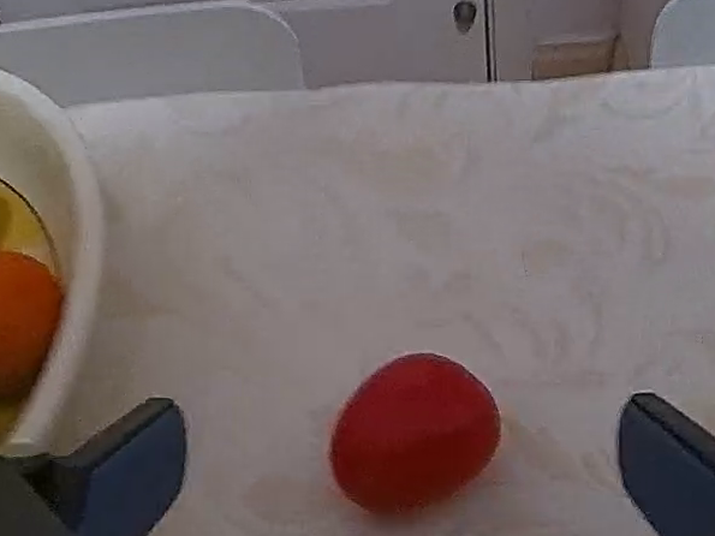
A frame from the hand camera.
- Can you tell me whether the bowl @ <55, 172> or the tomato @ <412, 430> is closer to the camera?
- the tomato
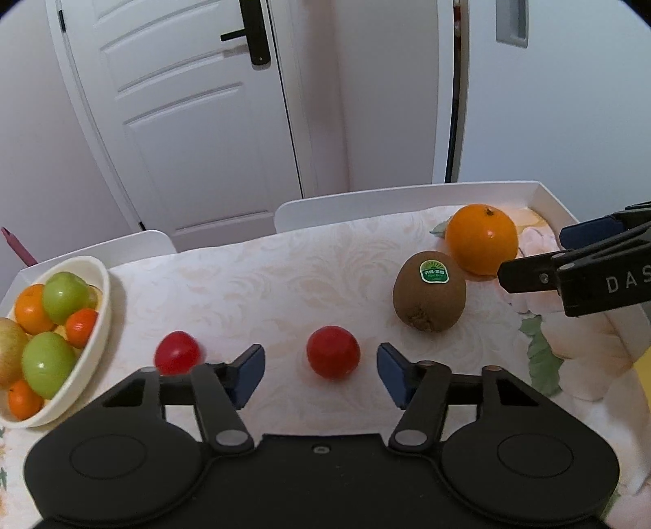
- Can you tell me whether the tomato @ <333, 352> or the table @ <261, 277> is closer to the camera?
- the tomato
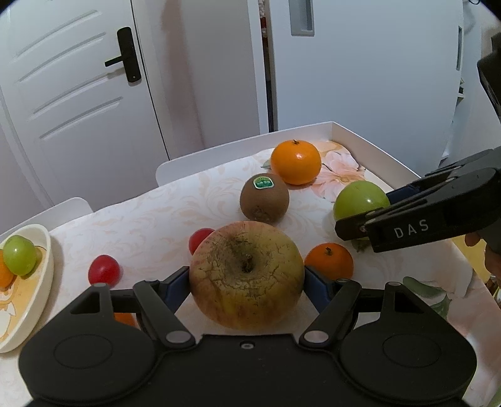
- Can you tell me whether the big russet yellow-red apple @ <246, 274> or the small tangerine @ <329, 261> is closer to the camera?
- the big russet yellow-red apple
